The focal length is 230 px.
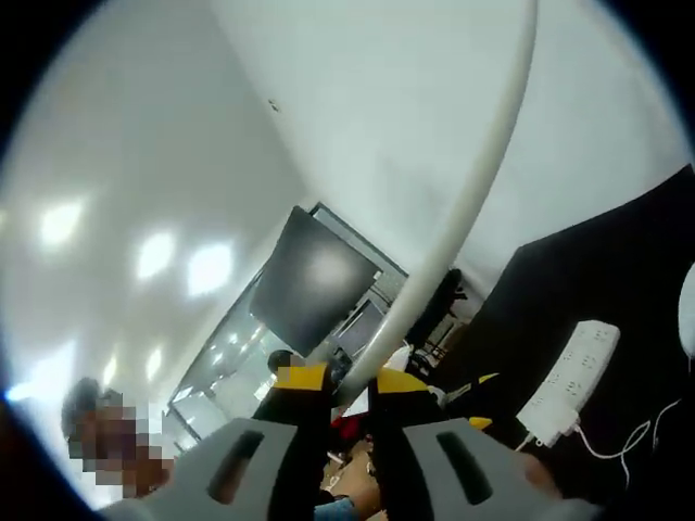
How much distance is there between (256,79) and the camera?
39.80 inches

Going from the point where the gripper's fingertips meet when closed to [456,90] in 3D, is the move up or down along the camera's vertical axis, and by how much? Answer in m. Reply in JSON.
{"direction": "up", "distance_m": 0.514}

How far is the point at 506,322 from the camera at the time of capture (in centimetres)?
58.9

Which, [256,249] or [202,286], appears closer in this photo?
[202,286]

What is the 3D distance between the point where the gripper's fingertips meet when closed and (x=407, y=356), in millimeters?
797

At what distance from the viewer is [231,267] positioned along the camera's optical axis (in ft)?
7.638

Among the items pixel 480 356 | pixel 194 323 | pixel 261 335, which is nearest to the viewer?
pixel 480 356

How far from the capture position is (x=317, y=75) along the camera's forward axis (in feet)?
2.377

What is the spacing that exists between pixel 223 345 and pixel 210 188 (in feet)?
8.460

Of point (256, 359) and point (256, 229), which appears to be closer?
point (256, 229)

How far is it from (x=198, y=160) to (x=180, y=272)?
3.518 ft

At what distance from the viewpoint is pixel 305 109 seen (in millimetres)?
1052

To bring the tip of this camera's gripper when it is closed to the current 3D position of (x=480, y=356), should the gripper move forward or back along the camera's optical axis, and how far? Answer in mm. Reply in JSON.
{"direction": "forward", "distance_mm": 470}

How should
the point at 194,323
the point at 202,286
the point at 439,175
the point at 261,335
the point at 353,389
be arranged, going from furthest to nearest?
1. the point at 261,335
2. the point at 194,323
3. the point at 202,286
4. the point at 439,175
5. the point at 353,389

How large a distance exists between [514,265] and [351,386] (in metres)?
0.960

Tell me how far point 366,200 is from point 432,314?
95.7 centimetres

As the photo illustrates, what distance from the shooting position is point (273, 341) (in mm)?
2925

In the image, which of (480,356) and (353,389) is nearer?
(353,389)

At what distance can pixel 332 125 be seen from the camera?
3.428 ft

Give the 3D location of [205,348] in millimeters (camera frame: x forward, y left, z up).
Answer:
(2990, 2316, -1393)

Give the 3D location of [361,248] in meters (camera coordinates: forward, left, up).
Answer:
(2.850, -0.146, 0.183)

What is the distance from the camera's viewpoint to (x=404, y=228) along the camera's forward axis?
1.593 m

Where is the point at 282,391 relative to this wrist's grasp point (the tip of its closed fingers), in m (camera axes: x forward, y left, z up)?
(-0.046, 0.039, 0.002)

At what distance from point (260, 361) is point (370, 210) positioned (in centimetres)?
263.5

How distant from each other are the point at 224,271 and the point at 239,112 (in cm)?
169.0

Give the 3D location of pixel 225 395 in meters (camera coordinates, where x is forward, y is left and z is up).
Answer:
(2.978, 2.090, -2.243)

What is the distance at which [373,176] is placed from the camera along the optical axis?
4.150ft
